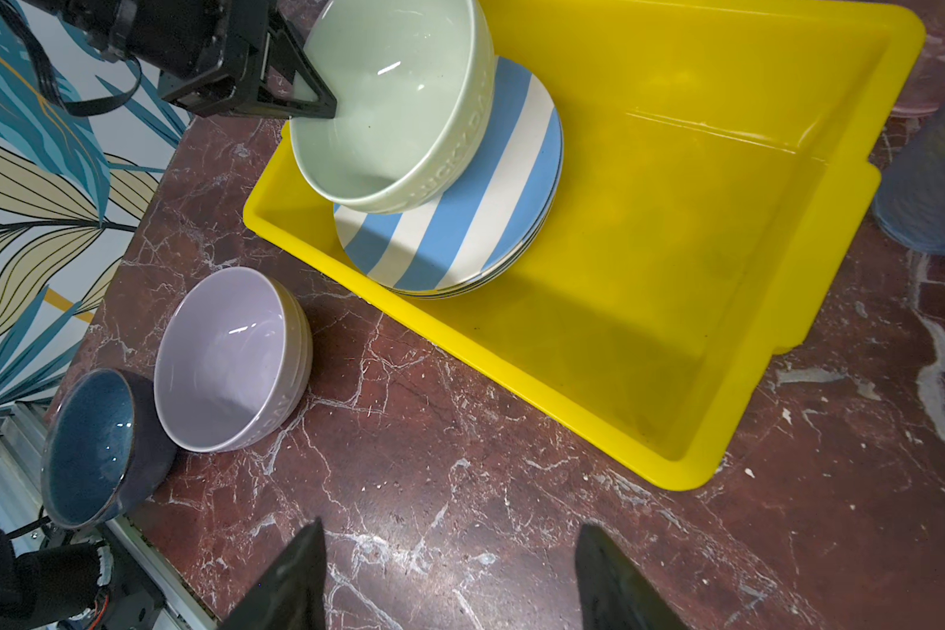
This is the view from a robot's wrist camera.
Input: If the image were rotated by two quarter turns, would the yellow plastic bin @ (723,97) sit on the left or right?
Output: Left.
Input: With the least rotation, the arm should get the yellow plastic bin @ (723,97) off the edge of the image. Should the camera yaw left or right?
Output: Left.
